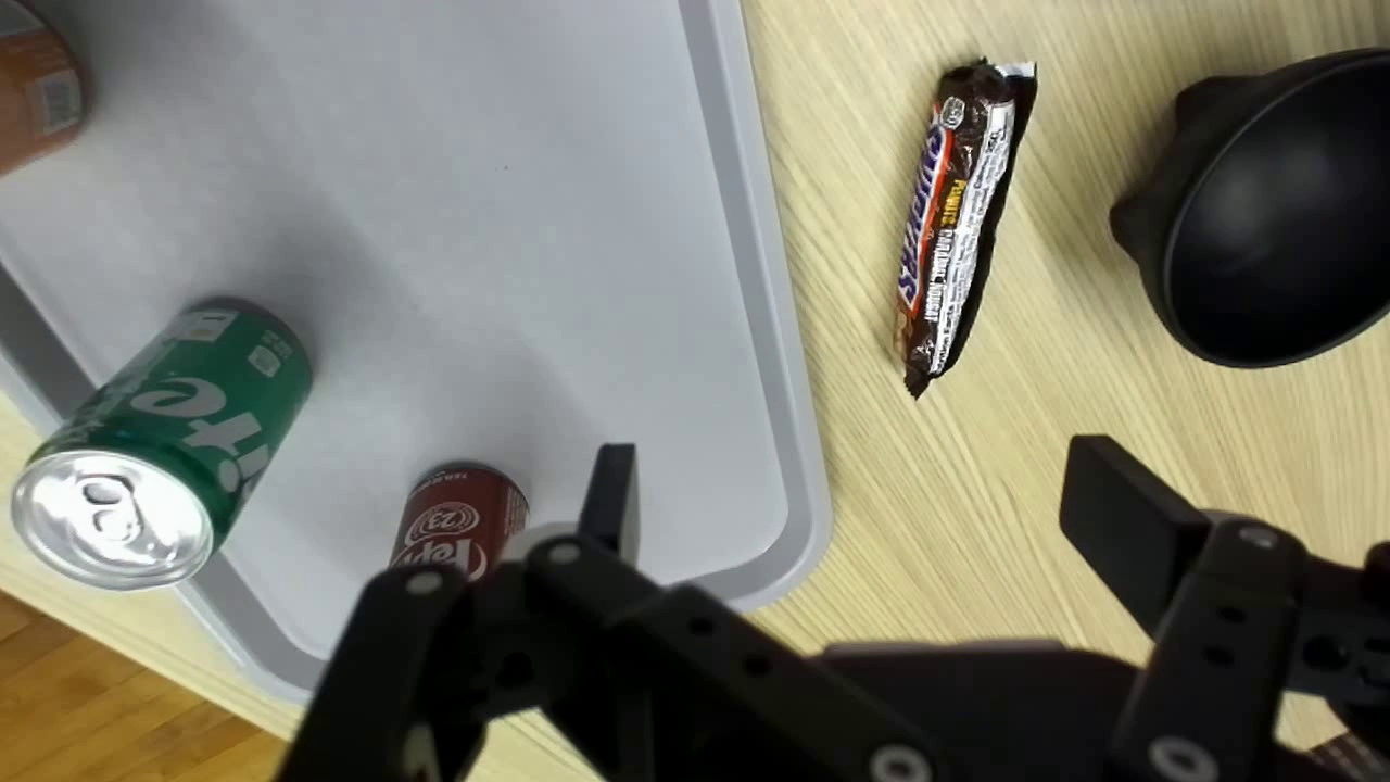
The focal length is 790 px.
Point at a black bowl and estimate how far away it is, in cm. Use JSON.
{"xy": [1281, 207], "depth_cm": 33.2}
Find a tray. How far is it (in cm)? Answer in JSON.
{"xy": [565, 249], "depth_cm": 32.1}
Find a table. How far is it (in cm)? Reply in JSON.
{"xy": [922, 479], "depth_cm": 41.3}
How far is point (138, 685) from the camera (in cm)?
137.3
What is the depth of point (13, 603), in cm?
125.0
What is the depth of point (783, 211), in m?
0.33
